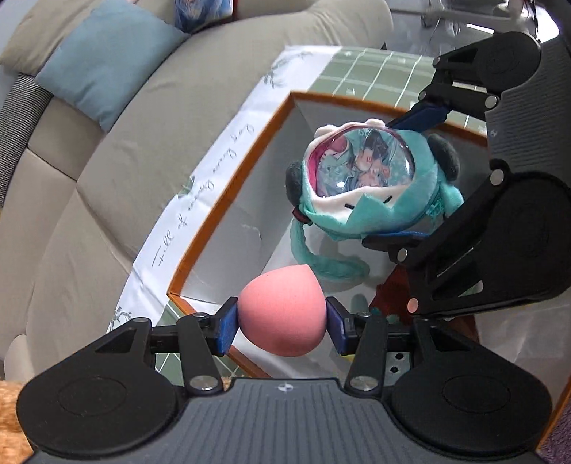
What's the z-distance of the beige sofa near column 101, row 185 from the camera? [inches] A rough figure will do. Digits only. 22
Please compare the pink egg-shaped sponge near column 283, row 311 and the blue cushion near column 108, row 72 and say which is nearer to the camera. pink egg-shaped sponge
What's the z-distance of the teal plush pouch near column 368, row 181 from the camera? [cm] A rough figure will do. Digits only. 16
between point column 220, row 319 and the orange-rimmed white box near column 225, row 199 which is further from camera orange-rimmed white box near column 225, row 199
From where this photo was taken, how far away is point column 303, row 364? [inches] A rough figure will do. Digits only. 9
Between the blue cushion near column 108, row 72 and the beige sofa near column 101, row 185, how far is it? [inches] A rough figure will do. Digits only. 16
